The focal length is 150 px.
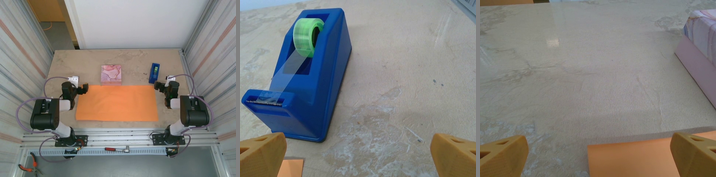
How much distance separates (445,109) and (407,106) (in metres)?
0.041

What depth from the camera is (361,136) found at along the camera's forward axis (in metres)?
0.151

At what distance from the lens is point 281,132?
14.7 cm

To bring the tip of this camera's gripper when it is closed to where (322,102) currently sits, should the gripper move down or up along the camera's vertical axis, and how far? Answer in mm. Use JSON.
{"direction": "up", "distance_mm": 19}

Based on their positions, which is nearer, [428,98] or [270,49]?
[428,98]

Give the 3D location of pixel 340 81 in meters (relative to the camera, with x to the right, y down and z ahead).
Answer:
(-0.022, -0.008, 0.186)

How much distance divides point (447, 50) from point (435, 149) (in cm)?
17.3

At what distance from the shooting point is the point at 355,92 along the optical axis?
18.5 centimetres

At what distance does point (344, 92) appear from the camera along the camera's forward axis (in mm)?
186

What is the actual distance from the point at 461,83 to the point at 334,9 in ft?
0.592

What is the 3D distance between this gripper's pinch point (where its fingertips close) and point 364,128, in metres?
0.062

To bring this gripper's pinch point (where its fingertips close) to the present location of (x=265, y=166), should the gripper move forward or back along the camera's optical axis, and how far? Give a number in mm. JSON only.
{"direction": "back", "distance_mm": 17}

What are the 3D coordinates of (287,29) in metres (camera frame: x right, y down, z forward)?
(-0.147, -0.123, 0.302)

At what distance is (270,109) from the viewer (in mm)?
112

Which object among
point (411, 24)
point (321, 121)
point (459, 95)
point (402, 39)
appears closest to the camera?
point (321, 121)

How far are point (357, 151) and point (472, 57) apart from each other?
0.645ft

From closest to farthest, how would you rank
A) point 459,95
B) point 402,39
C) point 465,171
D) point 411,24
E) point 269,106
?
1. point 465,171
2. point 269,106
3. point 459,95
4. point 402,39
5. point 411,24

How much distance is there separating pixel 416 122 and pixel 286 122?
127 mm

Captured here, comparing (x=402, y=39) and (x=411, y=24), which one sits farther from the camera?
(x=411, y=24)

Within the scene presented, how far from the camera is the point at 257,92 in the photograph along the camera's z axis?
0.112 metres

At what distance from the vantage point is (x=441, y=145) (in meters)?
0.083

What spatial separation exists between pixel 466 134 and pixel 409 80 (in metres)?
0.082

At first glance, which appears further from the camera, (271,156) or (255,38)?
(255,38)

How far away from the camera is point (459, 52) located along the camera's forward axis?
205 millimetres

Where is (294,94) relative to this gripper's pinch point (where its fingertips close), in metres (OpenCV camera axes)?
(-0.048, -0.029, 0.015)

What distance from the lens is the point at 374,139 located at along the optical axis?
0.147 m

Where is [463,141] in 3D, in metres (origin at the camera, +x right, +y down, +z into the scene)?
(0.058, 0.029, 0.078)
